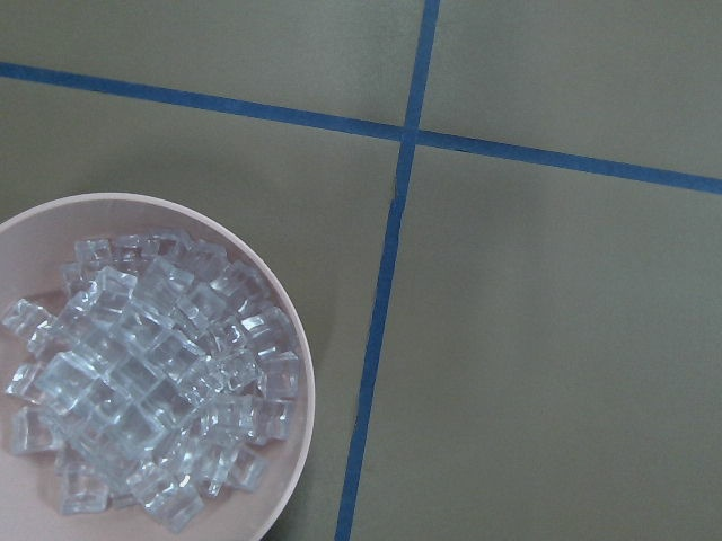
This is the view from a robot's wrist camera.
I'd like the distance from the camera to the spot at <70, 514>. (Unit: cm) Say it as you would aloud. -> Thirty centimetres.
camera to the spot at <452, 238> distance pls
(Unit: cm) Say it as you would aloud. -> Thirty-five centimetres.
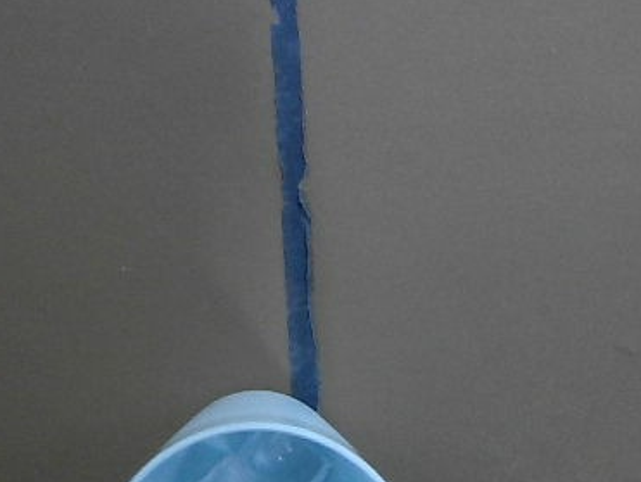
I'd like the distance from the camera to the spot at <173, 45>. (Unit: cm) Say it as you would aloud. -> Twenty-six centimetres.
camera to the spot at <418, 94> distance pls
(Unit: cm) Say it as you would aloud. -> Twenty-seven centimetres.
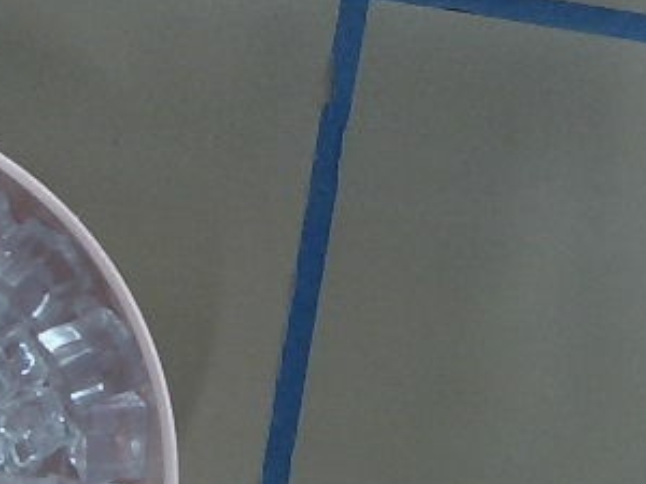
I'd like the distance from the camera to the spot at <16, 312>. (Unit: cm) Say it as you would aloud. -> Twenty-nine centimetres.
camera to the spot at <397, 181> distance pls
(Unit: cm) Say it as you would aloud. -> Thirty-six centimetres.
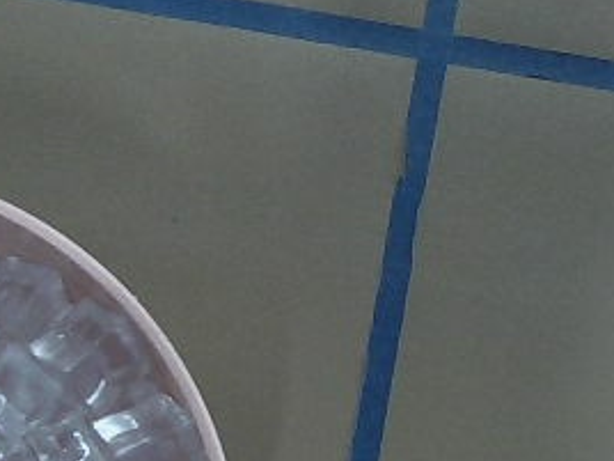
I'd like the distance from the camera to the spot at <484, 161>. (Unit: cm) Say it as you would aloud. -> Thirty-five centimetres.
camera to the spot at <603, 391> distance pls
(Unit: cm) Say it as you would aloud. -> Thirty-five centimetres.
